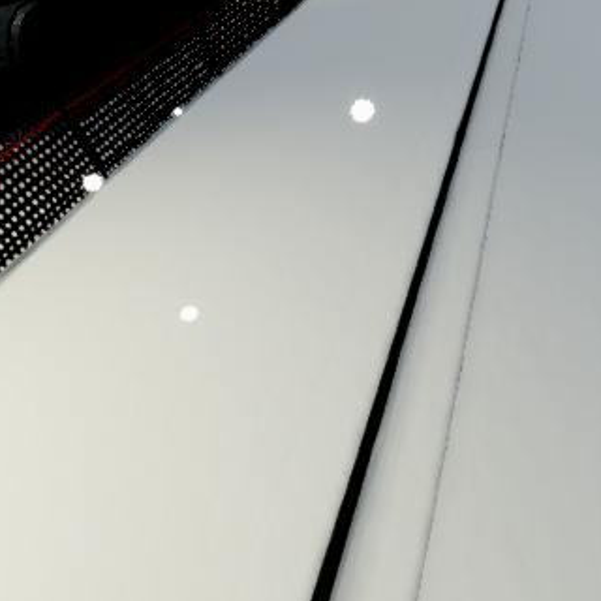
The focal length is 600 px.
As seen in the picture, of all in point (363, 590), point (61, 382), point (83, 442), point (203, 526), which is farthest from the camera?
point (61, 382)

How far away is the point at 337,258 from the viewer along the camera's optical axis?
466 centimetres

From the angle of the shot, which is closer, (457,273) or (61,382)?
(457,273)

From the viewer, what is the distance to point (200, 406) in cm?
401

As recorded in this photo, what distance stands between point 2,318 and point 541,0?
8.09m

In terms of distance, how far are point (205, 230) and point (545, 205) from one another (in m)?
3.08

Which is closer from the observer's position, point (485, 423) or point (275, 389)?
point (485, 423)

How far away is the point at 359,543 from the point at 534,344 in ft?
5.10

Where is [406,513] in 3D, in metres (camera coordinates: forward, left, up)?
(3.13, -0.56, -1.05)

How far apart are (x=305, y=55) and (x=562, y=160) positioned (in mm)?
5326

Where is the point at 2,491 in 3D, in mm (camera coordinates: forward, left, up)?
(4147, 1728, -1097)

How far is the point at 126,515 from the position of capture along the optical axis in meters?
3.61

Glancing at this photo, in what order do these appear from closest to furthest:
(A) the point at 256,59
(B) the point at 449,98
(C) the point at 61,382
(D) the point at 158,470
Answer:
(D) the point at 158,470 → (C) the point at 61,382 → (B) the point at 449,98 → (A) the point at 256,59

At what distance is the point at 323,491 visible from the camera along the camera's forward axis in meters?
3.16

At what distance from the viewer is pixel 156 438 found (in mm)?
3968

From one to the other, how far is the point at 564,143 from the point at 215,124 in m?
4.59

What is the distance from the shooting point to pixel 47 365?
5.03 metres

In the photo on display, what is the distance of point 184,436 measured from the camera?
387cm

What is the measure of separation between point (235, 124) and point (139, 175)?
132 cm

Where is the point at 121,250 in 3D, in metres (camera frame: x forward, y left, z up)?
(6.08, 1.65, 0.52)

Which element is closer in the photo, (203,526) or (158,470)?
(203,526)

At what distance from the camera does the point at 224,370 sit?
418 cm

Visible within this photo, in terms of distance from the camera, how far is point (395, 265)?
4.26 meters
